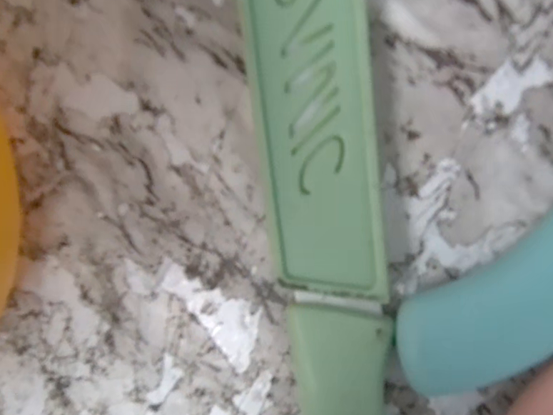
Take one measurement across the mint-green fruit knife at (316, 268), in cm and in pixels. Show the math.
Physical size ≈ 1.9 cm
Edge pixels: (278, 272), (386, 261)
Size in pixels = √((386 - 278)² + (272 - 261)²) = 109 px
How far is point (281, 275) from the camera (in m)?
0.083
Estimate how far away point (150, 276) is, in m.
0.090
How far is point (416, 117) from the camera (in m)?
0.079
